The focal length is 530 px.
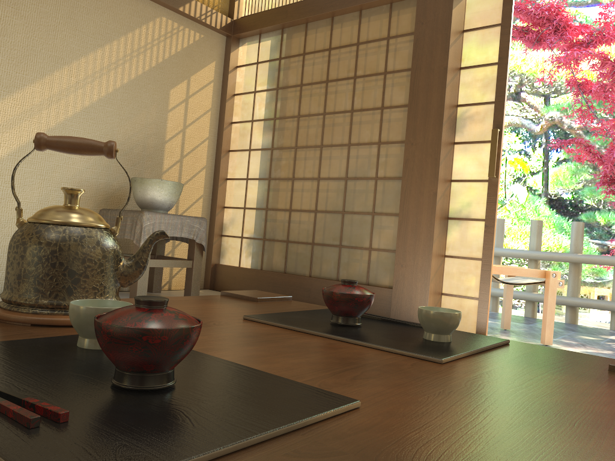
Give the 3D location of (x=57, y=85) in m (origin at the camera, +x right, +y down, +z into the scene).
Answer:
(-1.67, -0.97, 3.57)

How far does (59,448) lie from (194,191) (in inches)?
168

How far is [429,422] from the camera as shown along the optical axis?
19.4 inches

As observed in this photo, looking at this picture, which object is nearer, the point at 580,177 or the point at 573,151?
the point at 573,151

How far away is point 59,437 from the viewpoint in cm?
37

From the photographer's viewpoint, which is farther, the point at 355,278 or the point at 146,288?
the point at 355,278

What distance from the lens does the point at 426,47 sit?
3475 mm

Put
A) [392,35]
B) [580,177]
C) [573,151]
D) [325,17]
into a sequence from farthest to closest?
[580,177], [573,151], [325,17], [392,35]

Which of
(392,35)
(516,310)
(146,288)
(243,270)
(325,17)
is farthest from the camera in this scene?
(516,310)

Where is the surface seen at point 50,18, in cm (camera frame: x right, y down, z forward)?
(-169, -139, 350)

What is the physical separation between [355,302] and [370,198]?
286 cm

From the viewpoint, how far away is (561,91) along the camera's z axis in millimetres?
8708

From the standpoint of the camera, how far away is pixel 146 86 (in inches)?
161

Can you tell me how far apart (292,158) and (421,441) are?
389 cm

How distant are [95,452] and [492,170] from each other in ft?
10.7

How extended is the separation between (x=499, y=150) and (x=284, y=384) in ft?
10.2

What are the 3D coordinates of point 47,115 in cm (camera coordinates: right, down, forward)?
(-172, -76, 352)

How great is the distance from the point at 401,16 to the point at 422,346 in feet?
11.0

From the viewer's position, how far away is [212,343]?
0.76 m

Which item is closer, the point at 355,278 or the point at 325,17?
the point at 355,278

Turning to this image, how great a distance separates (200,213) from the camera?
4582 millimetres

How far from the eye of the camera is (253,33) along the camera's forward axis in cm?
456

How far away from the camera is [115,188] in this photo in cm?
394
